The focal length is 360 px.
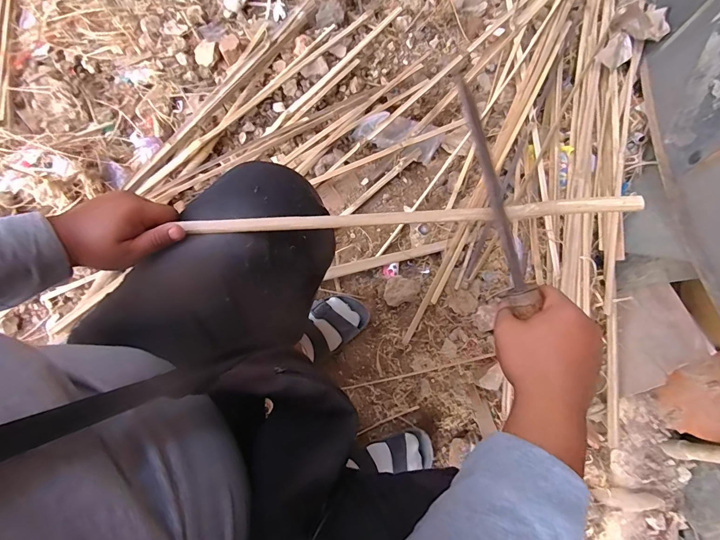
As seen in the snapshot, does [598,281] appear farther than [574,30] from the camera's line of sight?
No

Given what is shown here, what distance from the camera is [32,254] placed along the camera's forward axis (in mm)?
351

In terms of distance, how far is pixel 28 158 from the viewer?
32.24 inches

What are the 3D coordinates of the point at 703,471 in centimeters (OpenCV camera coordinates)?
(59.4, 34.8, 62.3)

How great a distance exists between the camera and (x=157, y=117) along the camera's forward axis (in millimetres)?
872

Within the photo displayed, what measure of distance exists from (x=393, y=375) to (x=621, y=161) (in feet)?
2.33

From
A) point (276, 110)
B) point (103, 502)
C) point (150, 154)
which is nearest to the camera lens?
point (103, 502)

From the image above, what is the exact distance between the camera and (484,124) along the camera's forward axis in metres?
0.90

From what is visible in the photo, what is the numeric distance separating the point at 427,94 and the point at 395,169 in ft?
0.92

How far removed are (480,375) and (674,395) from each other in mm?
349

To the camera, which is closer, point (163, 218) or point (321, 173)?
point (163, 218)

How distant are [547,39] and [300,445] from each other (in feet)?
3.51

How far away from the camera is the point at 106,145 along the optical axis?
2.879ft

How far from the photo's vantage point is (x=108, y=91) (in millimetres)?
935

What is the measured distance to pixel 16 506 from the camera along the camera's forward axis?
0.18 meters

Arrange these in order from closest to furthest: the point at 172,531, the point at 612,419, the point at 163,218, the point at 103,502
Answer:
the point at 103,502 < the point at 172,531 < the point at 163,218 < the point at 612,419

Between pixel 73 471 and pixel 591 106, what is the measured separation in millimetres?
1115

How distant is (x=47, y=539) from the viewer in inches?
7.37

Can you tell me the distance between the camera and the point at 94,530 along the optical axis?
0.670 feet

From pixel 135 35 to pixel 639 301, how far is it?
4.556ft

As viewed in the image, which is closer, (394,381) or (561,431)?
(561,431)

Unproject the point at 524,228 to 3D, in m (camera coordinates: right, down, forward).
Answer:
(0.368, -0.093, 0.805)

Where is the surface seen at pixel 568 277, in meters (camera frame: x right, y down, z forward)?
(0.428, 0.016, 0.739)
